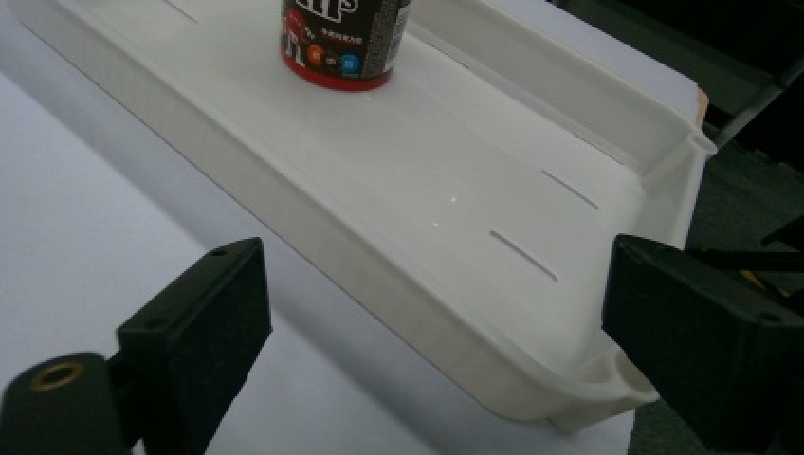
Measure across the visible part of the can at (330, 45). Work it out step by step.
True size ~ 6.2 cm
Edges: (281, 45), (399, 45)
Size in pixels = 399 - 281 = 118 px
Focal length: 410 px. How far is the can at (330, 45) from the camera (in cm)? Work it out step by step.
Distance from the camera = focal length * true size / size in pixels = 410 * 6.2 / 118 = 21.5 cm
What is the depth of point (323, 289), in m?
0.152
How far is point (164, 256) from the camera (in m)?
0.145
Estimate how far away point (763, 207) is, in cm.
150.1
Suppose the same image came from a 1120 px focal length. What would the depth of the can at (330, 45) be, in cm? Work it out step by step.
Distance from the camera = focal length * true size / size in pixels = 1120 * 6.2 / 118 = 58.8 cm
